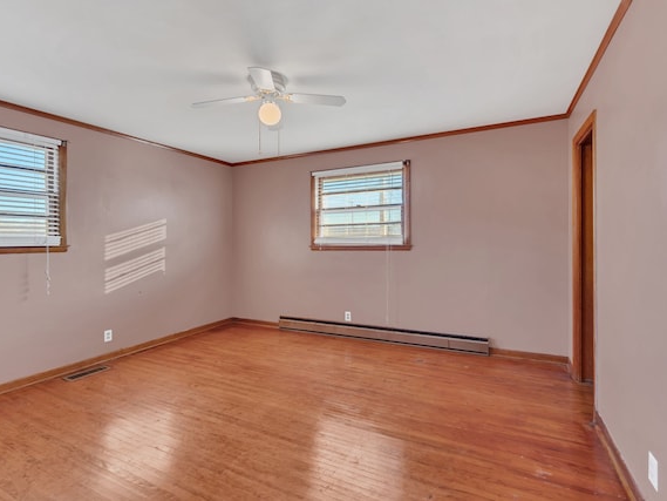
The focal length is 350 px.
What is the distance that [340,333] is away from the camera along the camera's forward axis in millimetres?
4738

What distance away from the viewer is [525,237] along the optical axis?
3.75m

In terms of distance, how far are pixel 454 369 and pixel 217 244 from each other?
3699 millimetres

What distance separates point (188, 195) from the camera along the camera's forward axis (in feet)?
15.8

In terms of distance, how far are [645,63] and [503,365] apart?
2.85 meters

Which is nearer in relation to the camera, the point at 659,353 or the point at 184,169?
the point at 659,353

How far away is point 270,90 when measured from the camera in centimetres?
257

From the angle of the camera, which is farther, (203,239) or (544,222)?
(203,239)

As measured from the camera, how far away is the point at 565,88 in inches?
115

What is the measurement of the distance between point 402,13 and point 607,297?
208 centimetres

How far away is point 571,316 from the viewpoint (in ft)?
11.4

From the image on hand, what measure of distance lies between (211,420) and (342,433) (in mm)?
952

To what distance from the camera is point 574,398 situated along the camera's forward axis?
2.88m

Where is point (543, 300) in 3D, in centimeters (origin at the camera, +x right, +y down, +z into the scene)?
(217, 52, 369)

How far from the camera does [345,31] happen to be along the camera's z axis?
209 cm

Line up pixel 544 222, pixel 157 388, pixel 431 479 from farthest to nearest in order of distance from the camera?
pixel 544 222, pixel 157 388, pixel 431 479

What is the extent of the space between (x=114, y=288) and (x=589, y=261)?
482 centimetres

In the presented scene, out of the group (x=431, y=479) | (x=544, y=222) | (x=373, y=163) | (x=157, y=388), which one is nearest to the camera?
(x=431, y=479)

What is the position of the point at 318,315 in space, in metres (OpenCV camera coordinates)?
(-0.22, 0.90, 4.93)

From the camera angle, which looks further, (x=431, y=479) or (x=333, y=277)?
(x=333, y=277)

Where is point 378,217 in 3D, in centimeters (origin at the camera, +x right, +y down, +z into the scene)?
(57, -42, 454)

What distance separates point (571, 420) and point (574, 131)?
7.94 feet

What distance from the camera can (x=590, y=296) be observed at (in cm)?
320
